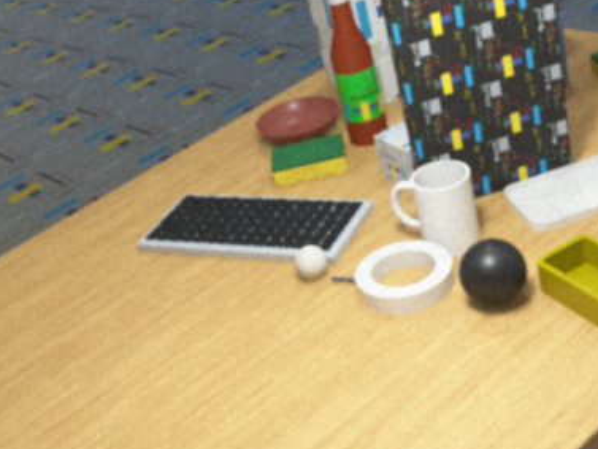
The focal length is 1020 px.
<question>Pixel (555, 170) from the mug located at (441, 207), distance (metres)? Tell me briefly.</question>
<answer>Close to 0.21 m.</answer>
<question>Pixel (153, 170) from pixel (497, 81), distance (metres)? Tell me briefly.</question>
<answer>Close to 0.61 m.</answer>
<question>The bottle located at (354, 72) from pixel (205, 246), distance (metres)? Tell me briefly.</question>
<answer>Close to 0.33 m.</answer>
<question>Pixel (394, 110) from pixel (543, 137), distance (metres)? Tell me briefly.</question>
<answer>Close to 0.35 m.</answer>
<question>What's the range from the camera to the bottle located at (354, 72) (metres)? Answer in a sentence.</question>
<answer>Its depth is about 1.44 m.</answer>
